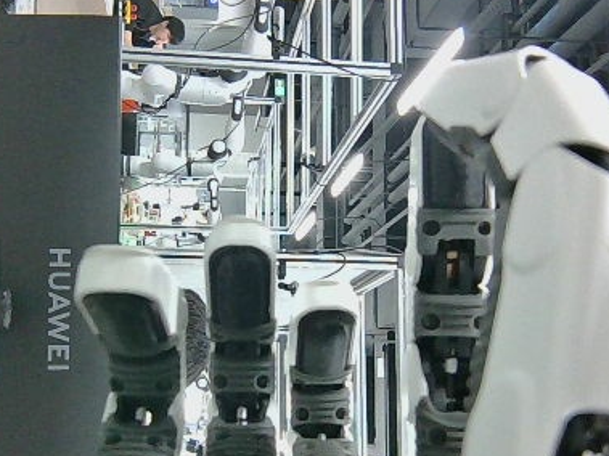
Tell which is farther away: the spot at pixel 527,121 or the spot at pixel 302,370.
That's the spot at pixel 302,370.

In this picture, how far from the camera is the spot at pixel 298,386?
I'd say 0.215 m.

Estimate the distance from the camera to the spot at pixel 240,228.
That's 0.185 m.

